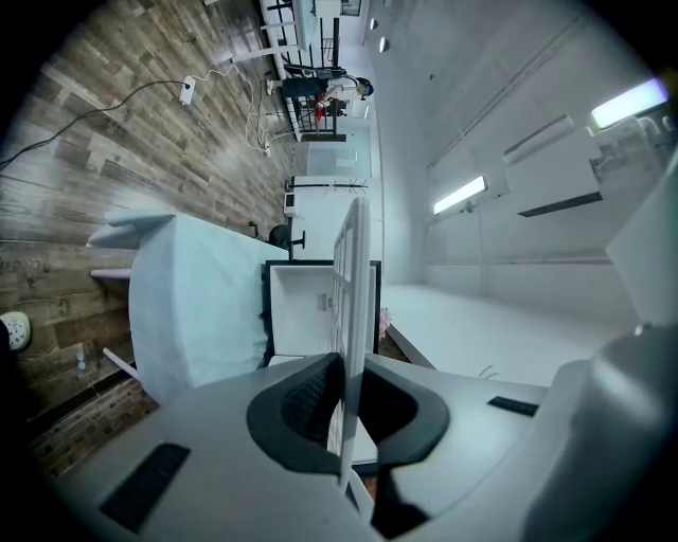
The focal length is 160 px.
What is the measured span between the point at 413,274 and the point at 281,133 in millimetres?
3898

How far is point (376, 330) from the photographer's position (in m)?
0.623

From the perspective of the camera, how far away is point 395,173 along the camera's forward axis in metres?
3.188

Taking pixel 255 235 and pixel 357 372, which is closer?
pixel 357 372

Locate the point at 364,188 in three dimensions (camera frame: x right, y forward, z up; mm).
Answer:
(507, 3216, 1810)

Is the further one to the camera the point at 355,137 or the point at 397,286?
the point at 355,137

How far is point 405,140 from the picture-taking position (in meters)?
3.147

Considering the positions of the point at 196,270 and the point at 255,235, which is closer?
the point at 196,270

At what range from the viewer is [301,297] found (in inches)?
30.99

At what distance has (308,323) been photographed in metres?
0.792

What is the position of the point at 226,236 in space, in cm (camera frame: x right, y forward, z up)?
(-32.0, 38.3, 9.9)

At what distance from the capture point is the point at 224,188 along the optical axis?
1.245m

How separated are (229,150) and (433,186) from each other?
356.5 centimetres

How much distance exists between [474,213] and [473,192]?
323 mm

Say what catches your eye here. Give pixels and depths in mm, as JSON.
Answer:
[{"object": "shelf", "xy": [353, 285], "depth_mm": 81}]

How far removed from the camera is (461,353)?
55.2 cm

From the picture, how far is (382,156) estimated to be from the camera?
10.507ft

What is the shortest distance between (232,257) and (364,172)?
3773 mm
